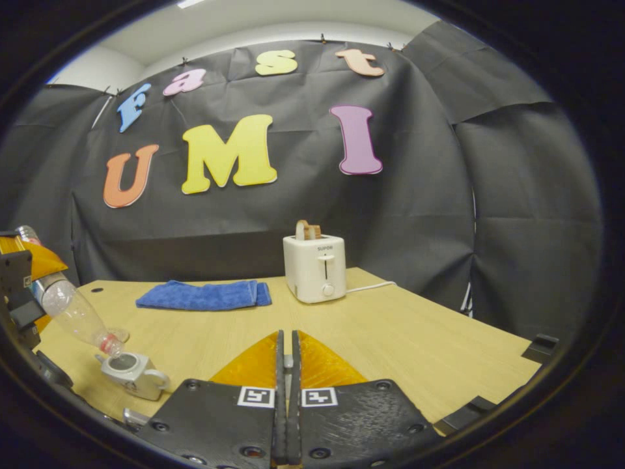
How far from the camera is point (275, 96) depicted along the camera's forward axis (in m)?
0.700

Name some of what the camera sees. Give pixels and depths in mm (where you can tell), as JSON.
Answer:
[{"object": "light wooden table", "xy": [406, 339], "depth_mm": 288}, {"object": "pale ceiling", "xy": [263, 19]}]

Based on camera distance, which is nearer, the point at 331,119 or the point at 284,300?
the point at 284,300

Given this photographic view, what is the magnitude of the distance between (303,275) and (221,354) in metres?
0.275

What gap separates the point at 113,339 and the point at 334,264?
52.6 cm

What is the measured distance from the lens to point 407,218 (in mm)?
730

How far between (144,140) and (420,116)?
119.0 centimetres

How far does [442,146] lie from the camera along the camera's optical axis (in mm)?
671

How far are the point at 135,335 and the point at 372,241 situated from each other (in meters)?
0.777

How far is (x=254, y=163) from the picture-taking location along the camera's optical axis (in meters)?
0.704

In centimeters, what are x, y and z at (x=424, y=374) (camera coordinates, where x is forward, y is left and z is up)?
(18.8, -15.1, -19.1)

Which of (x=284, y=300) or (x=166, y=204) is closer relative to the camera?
(x=284, y=300)

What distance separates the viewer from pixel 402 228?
2.416ft

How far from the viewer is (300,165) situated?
0.705 metres

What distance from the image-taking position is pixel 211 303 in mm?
462

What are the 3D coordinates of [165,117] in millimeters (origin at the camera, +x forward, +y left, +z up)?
(674, 636, 643)

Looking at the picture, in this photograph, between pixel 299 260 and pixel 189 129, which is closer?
pixel 299 260

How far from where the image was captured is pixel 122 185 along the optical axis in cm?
65.1
